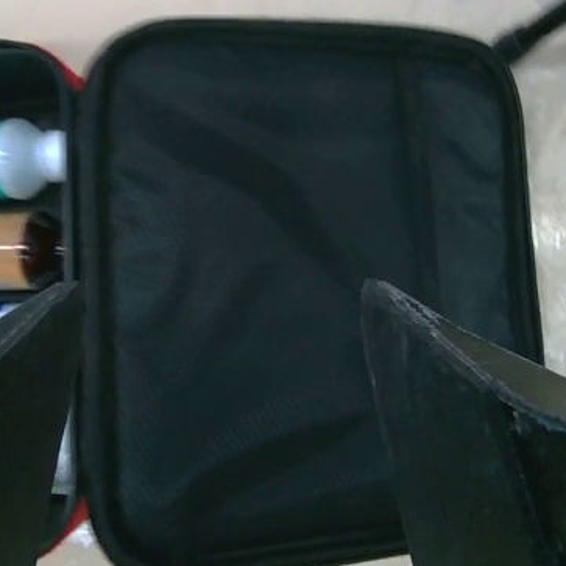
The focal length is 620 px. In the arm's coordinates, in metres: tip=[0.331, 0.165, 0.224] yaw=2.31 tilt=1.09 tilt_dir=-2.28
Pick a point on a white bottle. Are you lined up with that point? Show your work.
White bottle: pixel (7, 158)
Going straight down, the gripper lands at: (292, 318)
Gap right in the picture ≈ -0.154 m
Gap up in the picture ≈ 0.088 m
Picture right, in the arm's axes = (cos(yaw), sin(yaw)) = (cos(2.31), sin(2.31)) = (-0.674, 0.739)
Picture up, in the arm's axes = (-sin(yaw), cos(yaw)) = (-0.739, -0.674)
Move = gap right × picture right + gap up × picture up = -0.154 × (-0.674, 0.739) + 0.088 × (-0.739, -0.674) = (0.039, -0.173) m
Target = tip + move = (0.331, 0.165) + (0.039, -0.173) = (0.370, -0.008) m
Length of the move = √(0.039² + (-0.173)²) = 0.177 m
Lined up (within 0.02 m)? 0.177 ≥ 0.02, so no
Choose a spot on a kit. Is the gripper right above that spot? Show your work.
Kit: pixel (264, 166)
Going straight down, the gripper lands at: (292, 318)
Gap right in the picture ≈ -0.010 m
Gap up in the picture ≈ 0.070 m
Picture right, in the arm's axes = (cos(yaw), sin(yaw)) = (cos(2.31), sin(2.31)) = (-0.674, 0.739)
Picture up, in the arm's axes = (-sin(yaw), cos(yaw)) = (-0.739, -0.674)
Move = gap right × picture right + gap up × picture up = -0.010 × (-0.674, 0.739) + 0.070 × (-0.739, -0.674) = (-0.045, -0.055) m
Target = tip + move = (0.331, 0.165) + (-0.045, -0.055) = (0.286, 0.110) m
Length of the move = √((-0.045)² + (-0.055)²) = 0.071 m
Lined up (within 0.02 m)? 0.071 ≥ 0.02, so no
